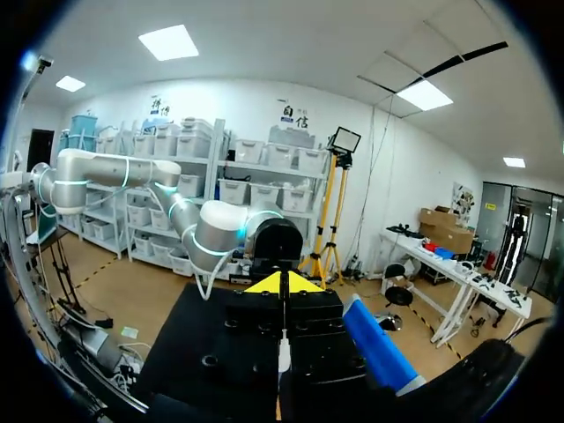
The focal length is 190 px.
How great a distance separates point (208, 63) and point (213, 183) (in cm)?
159.2

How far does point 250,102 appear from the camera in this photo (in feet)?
7.108

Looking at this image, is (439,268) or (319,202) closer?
(439,268)

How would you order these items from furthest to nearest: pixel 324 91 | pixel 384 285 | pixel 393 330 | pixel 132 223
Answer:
1. pixel 324 91
2. pixel 384 285
3. pixel 132 223
4. pixel 393 330

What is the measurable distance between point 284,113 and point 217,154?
1.100 metres

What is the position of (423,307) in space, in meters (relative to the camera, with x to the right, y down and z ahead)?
(1.803, 1.329, 1.659)

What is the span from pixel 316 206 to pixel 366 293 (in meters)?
1.351

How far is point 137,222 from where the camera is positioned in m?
1.708

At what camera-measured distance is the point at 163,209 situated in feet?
1.751

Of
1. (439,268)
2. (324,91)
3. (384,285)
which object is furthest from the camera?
(324,91)

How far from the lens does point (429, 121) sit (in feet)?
6.954

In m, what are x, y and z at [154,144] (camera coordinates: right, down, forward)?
(-1.489, -0.699, 1.645)

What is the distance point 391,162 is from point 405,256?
160.4 centimetres

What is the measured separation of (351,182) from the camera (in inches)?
97.95

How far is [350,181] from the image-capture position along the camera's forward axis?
2.484 metres

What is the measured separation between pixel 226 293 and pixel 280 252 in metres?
0.629

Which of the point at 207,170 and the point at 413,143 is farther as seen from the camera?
the point at 413,143

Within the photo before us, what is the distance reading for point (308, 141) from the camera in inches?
91.48

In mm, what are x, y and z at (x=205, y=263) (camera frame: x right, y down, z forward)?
(-180, 131, 376)

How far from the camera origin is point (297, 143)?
2.306m

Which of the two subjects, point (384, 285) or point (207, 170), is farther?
point (384, 285)

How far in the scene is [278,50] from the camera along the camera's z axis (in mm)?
1458

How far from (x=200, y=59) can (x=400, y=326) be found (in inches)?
150.72
